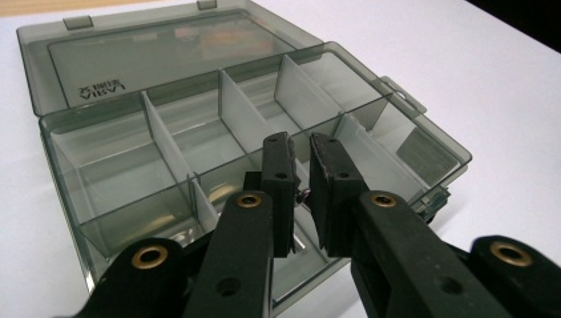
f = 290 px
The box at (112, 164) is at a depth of 17.2 cm.
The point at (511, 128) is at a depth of 26.4 cm.
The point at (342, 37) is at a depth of 30.9 cm.
